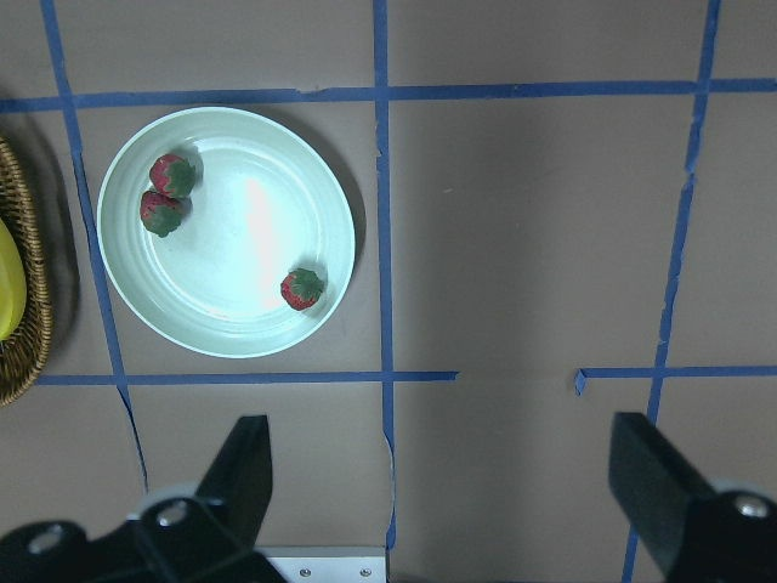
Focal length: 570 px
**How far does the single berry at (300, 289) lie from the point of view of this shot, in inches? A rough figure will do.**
17 inches from the camera.

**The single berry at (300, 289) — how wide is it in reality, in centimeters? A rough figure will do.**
About 3 centimeters, judging by the image.

